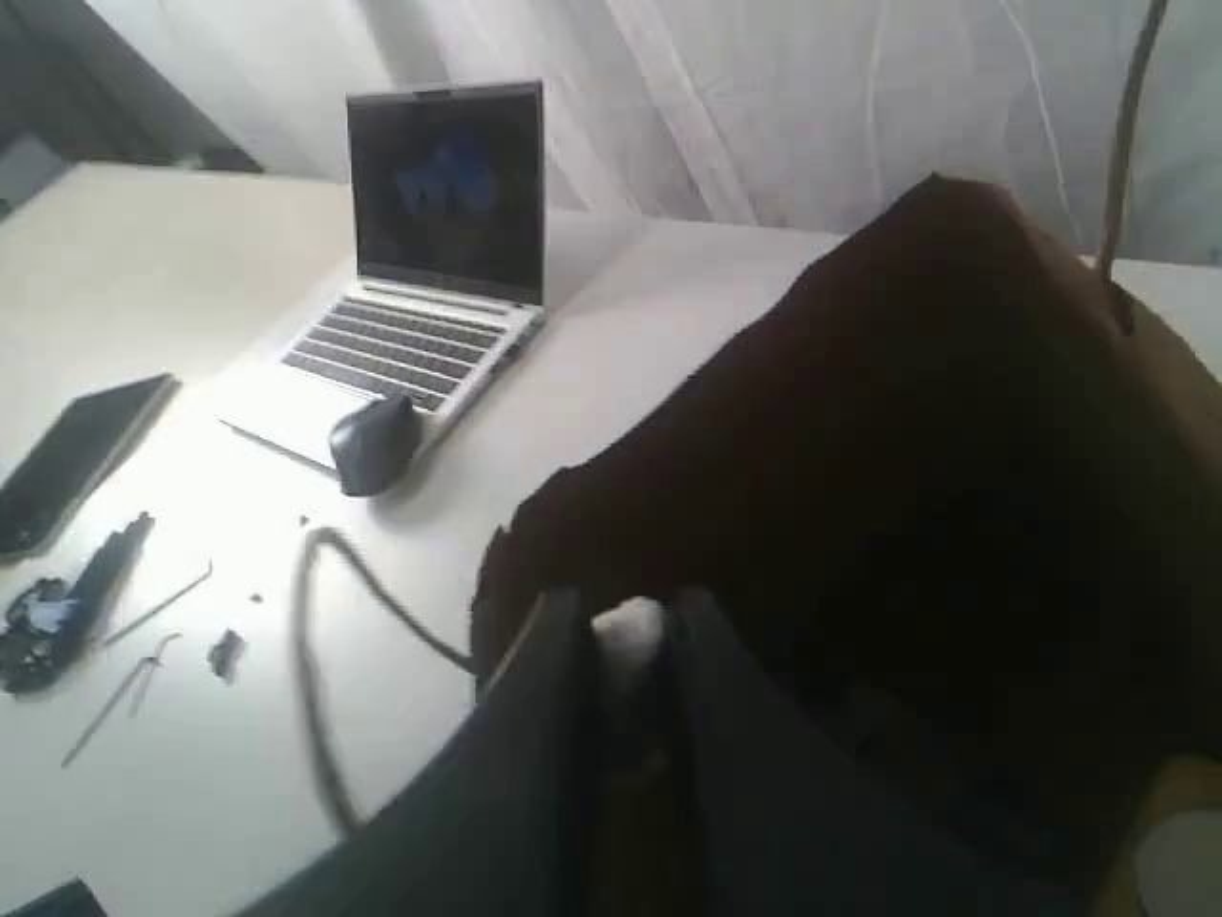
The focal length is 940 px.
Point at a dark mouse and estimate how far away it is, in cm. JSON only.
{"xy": [373, 440], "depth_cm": 73.4}
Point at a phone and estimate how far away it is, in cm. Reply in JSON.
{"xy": [77, 449], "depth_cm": 99.7}
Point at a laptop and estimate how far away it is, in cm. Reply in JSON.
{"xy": [430, 251], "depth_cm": 91.4}
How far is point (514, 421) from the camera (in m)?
0.73
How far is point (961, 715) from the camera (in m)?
0.40
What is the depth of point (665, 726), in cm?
8.9
